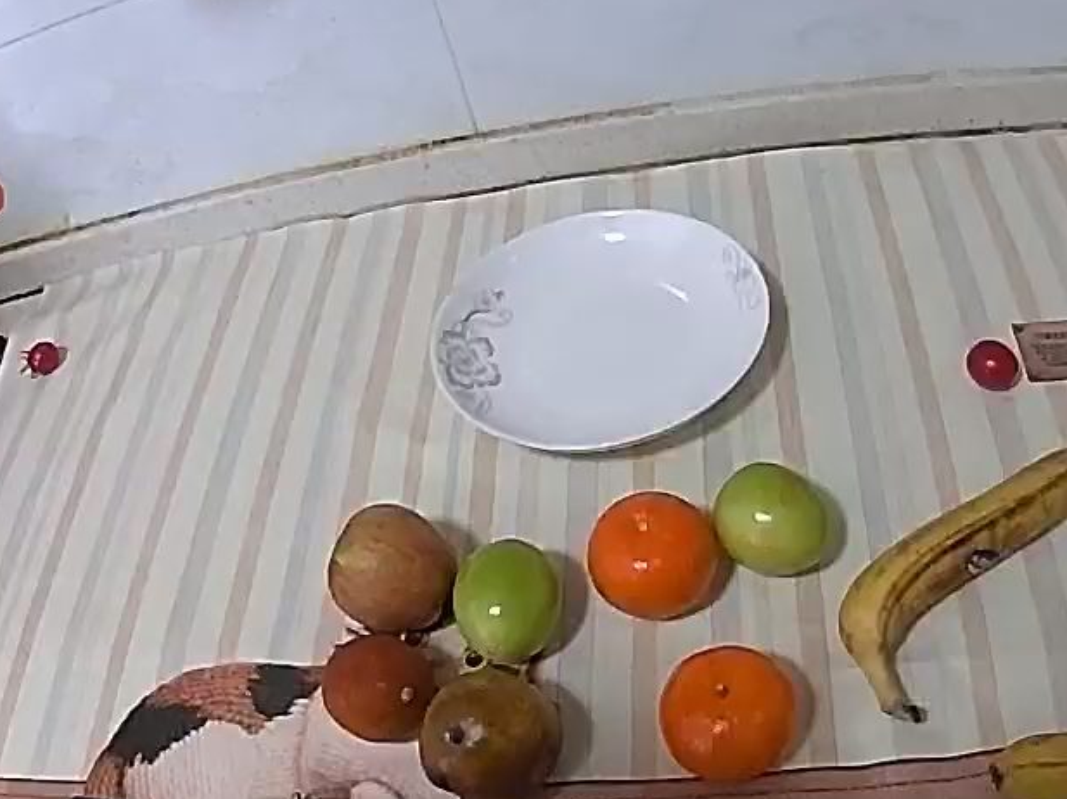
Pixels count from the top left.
- breadth of the white plate: 21.1 cm.
- the green apple seen at x=766, y=517 grasp width: 5.9 cm.
- the white plate compared to the brighter banana seen at x=929, y=564, nearer: The brighter banana.
- Distance (the white plate seen at x=594, y=331, the green apple seen at x=766, y=517): 21.1 cm.
